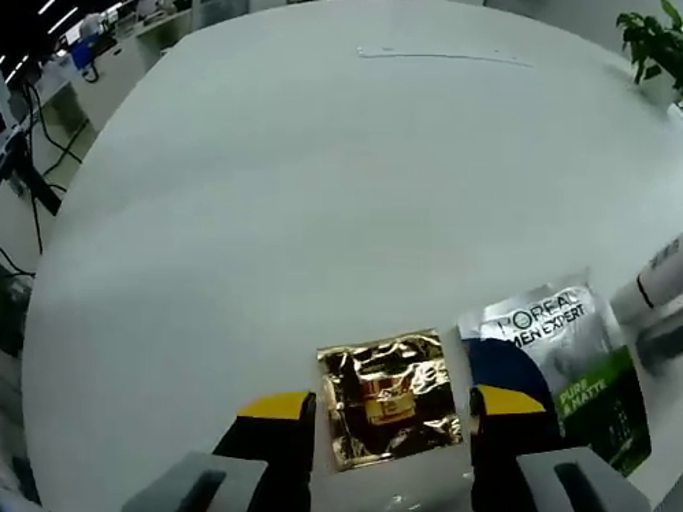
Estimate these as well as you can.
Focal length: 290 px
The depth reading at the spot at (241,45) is 42.5 cm.
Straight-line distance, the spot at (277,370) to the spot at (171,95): 44.0 cm.
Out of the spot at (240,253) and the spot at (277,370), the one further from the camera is the spot at (240,253).
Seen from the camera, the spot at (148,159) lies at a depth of 25.9 cm.
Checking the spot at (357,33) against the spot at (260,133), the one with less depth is the spot at (260,133).
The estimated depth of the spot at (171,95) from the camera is 34.6 cm.
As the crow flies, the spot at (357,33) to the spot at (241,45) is 22.4 cm.
